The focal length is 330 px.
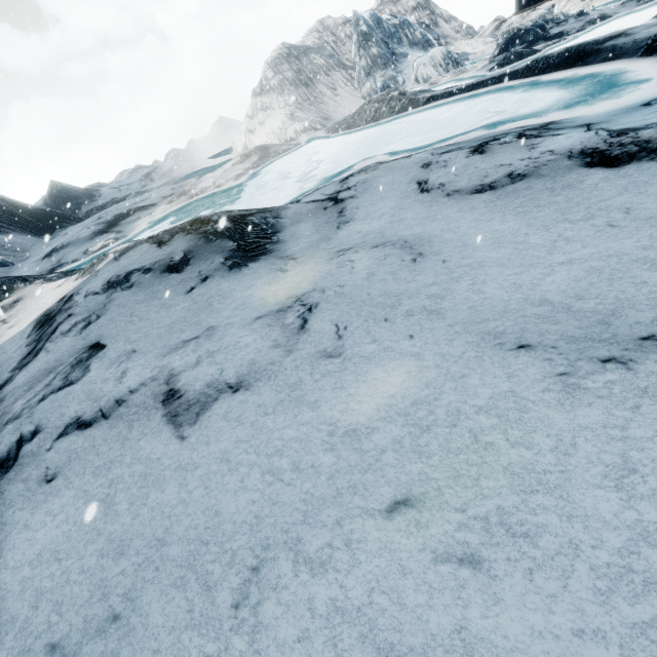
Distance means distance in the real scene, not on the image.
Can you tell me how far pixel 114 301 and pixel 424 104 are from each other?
45.4 ft

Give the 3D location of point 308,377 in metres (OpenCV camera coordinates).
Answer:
(-0.17, 0.42, 2.80)

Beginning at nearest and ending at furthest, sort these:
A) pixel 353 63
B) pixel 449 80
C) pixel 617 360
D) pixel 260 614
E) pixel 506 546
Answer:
pixel 506 546 → pixel 260 614 → pixel 617 360 → pixel 449 80 → pixel 353 63

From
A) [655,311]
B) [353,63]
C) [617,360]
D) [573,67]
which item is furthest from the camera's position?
[353,63]

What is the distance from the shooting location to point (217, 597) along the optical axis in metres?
1.73

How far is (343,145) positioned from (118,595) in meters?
16.0

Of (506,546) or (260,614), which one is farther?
(260,614)

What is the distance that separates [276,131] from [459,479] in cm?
2383

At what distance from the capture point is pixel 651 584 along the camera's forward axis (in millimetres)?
1227

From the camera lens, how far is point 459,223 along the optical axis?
164 inches

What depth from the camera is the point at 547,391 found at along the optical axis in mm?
1972

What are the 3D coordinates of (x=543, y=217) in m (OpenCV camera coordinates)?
(2.36, -1.22, 3.60)

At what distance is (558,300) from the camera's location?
259 cm

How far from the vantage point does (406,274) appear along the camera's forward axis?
3.58 meters

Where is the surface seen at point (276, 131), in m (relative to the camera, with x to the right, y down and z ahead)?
(-3.32, -12.60, 21.05)

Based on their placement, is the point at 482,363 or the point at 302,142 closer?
the point at 482,363

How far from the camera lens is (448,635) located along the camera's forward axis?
51.4 inches

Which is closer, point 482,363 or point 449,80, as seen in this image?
point 482,363

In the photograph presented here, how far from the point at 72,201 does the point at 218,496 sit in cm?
4472

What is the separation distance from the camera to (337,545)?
1718mm

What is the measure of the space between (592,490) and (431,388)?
38.4 inches

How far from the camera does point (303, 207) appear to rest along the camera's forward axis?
7.23m

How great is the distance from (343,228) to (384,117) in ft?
38.5
